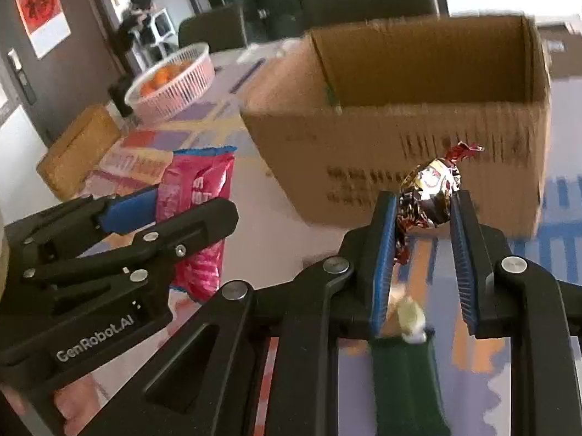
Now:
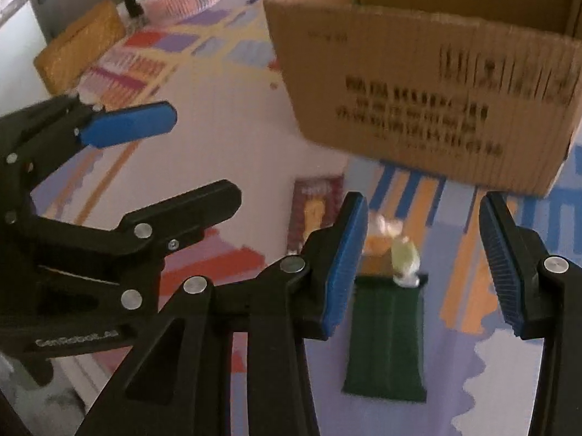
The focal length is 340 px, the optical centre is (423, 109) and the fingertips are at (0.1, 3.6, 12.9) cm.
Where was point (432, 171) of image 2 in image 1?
[424, 234]
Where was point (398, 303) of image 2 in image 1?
[411, 356]
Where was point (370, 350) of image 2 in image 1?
[394, 399]
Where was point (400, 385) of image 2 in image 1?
[426, 426]
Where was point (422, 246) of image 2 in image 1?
[425, 302]
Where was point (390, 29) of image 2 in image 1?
[353, 126]
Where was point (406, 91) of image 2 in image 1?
[380, 174]
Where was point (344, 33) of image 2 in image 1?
[315, 135]
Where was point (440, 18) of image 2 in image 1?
[393, 111]
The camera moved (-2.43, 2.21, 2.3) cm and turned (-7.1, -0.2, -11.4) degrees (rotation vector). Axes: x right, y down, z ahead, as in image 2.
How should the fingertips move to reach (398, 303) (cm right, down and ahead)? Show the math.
Match in image 1: (411, 356)
Lens distortion: too large to triangulate
Depth ≈ 19.6 cm
Right of the camera ≈ -1.6 cm
Down from the camera ≈ 12.7 cm
Offset = (right, down, depth) - fingertips = (-1.6, 12.7, 19.6) - (0.1, 3.6, 12.9) = (-1.7, 9.1, 6.7) cm
Between the fingers? no
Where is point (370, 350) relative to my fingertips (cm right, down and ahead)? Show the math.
Match in image 1: (394, 399)
Lens distortion: too large to triangulate
Depth ≈ 17.3 cm
Right of the camera ≈ -3.3 cm
Down from the camera ≈ 15.2 cm
Offset = (right, down, depth) - fingertips = (-3.3, 15.2, 17.3) - (0.1, 3.6, 12.9) = (-3.4, 11.6, 4.4) cm
Between the fingers? no
